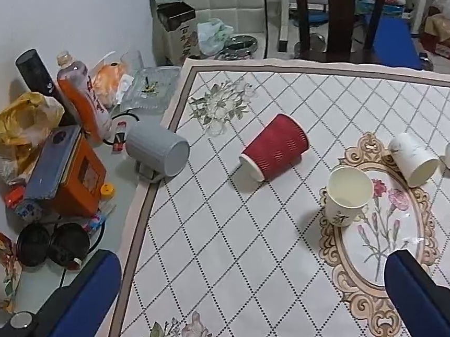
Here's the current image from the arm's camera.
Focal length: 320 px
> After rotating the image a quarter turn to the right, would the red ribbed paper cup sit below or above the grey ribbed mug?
below
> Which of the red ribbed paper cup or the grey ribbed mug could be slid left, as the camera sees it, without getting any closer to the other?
the grey ribbed mug
